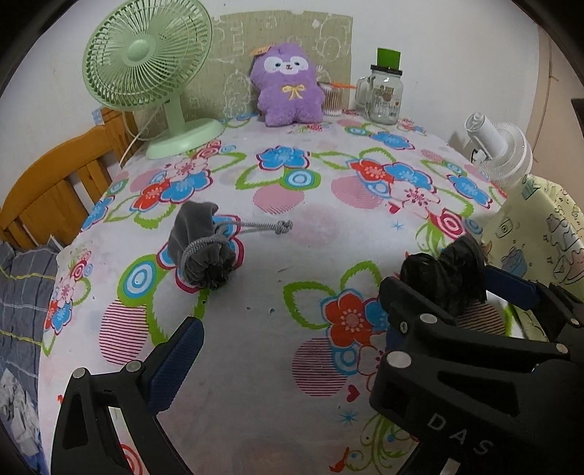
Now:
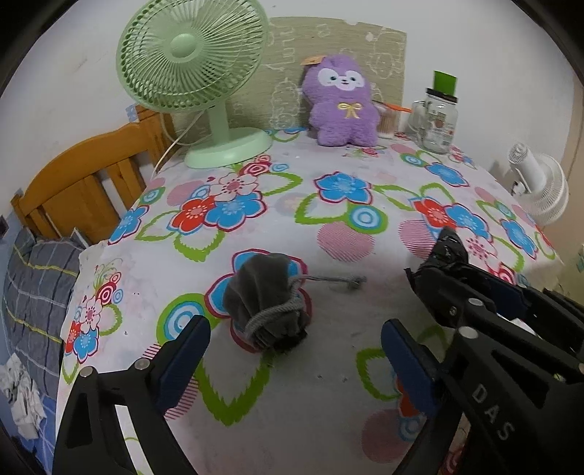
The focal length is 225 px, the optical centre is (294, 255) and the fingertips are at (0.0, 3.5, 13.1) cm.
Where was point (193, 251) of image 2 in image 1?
[149, 222]
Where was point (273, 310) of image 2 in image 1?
[198, 242]
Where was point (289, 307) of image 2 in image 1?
[211, 239]
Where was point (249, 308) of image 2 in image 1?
[182, 247]
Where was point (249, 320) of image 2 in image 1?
[182, 256]
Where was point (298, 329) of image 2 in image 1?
[220, 259]
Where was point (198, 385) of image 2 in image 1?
[148, 328]
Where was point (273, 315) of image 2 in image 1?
[197, 246]
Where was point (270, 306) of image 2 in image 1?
[196, 239]
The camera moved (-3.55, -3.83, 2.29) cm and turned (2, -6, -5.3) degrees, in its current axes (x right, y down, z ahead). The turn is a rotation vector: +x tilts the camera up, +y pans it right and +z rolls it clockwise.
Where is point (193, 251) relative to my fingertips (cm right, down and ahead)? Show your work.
Same point in image 1: (149, 222)
Lens distortion: too large to triangulate
Depth ~ 20.9 cm
Right of the camera ~ -10.1 cm
Down from the camera ~ -0.3 cm
Offset = (right, down, depth) - fingertips = (-10.1, -0.3, 20.9) - (0.0, 3.5, 13.1) = (-10.1, -3.8, 7.8) cm
Between the fingers? no
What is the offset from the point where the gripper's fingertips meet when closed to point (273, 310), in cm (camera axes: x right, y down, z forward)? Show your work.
Same point in image 1: (198, 242)
Lens distortion: small
Corrected for the turn = (198, 242) rotated by (-2, 6, 5.3) degrees = (226, 243)
Parallax in y = 243 - 310 = -67 px
Pixels from centre = 243 - 255 = -12 px
Depth = (focal length * move down - pixels from centre * move ahead) / parallax = (225 * (-3.83) - (-12) * 2.29) / (-67) = (-861.75 - (-27.48)) / (-67) = -834.27 / (-67) = 12.5 cm
Right of the camera = (x - centre x) * depth / focal length = (273 - 294) * 12.5 / 225 = -1.2 cm
Down from the camera = (y - centre y) * depth / focal length = (310 - 255) * 12.5 / 225 = 3.1 cm
Offset = (right, down, depth) - fingertips = (-1.2, 3.1, 12.5) - (0.0, 3.5, 13.1) = (-1.2, -0.4, -0.6) cm
Between the fingers? yes
